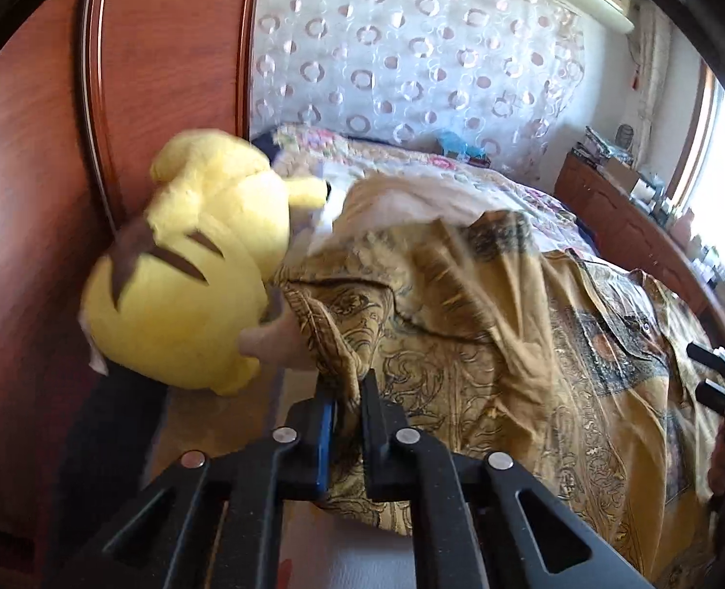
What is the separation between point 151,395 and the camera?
0.32 metres

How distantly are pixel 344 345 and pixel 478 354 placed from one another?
77mm

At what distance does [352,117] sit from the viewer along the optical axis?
1.64 metres

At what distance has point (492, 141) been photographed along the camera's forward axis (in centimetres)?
164.6

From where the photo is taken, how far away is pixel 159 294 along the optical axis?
0.25 metres

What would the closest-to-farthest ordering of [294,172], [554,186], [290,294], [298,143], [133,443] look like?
[290,294], [133,443], [294,172], [298,143], [554,186]

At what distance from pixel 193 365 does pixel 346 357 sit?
251 mm

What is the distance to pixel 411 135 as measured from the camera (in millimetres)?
1696

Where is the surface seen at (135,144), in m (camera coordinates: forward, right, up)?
(0.414, -0.441, 0.304)

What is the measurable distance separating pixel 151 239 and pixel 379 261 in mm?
236

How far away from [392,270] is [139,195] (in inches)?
23.68

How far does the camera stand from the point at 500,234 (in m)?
0.20

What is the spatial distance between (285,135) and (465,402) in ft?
3.66

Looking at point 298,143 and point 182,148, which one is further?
point 298,143

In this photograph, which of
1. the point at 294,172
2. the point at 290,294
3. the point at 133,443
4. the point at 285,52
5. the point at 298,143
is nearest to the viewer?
the point at 290,294

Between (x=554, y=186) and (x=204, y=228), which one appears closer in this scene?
(x=204, y=228)

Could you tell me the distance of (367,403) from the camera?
0.312 ft

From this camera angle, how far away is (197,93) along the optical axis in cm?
57.3

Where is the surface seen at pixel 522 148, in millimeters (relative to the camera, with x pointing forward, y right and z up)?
(1640, 1078, 979)

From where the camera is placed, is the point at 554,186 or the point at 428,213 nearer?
the point at 428,213

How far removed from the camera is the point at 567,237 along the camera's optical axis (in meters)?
0.95

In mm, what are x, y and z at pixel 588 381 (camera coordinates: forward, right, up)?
(171, 170, -62)

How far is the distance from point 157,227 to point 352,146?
992 mm
